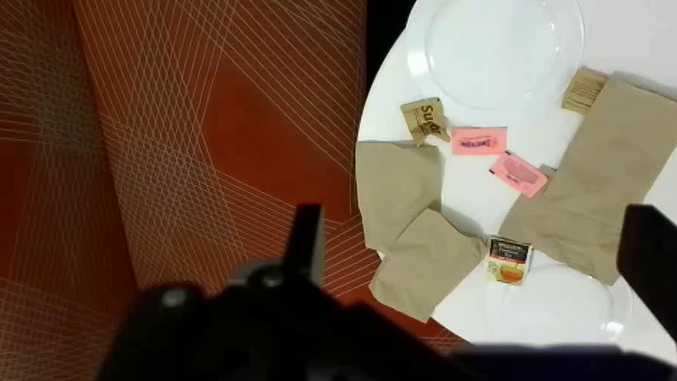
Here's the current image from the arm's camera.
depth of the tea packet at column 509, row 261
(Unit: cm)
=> Maybe 69.5 cm.
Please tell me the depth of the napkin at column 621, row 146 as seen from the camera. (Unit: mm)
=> About 596 mm from the camera.
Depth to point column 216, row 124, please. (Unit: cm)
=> I'd estimate 101.5 cm.
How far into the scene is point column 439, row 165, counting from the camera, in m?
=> I'd say 0.659 m.
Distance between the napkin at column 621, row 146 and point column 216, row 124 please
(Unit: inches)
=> Around 27.0 in.
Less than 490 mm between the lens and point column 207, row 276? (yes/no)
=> No.
